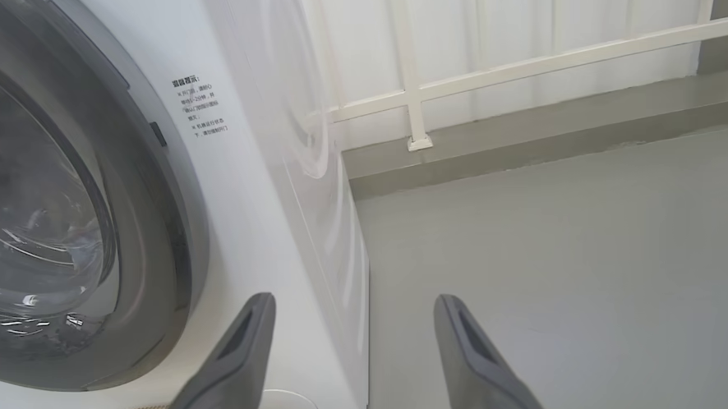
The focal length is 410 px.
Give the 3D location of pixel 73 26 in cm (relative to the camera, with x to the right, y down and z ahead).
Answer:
(-20.4, -12.5, 29.0)

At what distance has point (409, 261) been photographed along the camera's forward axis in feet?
3.04

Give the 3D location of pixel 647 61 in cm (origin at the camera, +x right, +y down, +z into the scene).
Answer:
(85.7, -43.0, 132.7)

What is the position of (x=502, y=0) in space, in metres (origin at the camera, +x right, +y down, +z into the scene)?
(0.377, -0.554, 1.221)

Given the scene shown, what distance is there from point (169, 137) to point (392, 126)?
111.3 centimetres

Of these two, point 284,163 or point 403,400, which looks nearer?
point 284,163

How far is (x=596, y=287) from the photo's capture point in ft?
2.36

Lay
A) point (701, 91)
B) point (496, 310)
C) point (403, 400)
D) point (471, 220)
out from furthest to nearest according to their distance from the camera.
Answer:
point (701, 91) > point (471, 220) > point (496, 310) > point (403, 400)

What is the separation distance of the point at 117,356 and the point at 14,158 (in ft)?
0.76

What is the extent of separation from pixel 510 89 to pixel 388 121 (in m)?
0.40

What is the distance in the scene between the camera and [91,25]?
0.998ft

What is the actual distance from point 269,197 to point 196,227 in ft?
0.24

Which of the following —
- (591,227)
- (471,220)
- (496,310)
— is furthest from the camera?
(471,220)

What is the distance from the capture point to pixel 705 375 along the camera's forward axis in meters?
0.52

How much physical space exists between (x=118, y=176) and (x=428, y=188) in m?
1.02

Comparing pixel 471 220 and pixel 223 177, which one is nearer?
pixel 223 177

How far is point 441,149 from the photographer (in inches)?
50.93

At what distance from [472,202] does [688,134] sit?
623 millimetres

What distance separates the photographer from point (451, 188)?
3.980 ft

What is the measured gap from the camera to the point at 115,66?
308mm

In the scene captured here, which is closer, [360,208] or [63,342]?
[63,342]

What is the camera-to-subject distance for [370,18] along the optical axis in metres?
1.24

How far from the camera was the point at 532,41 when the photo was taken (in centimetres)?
126.5
